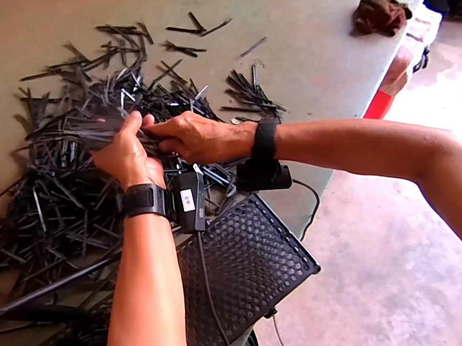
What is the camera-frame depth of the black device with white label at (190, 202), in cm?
35.4
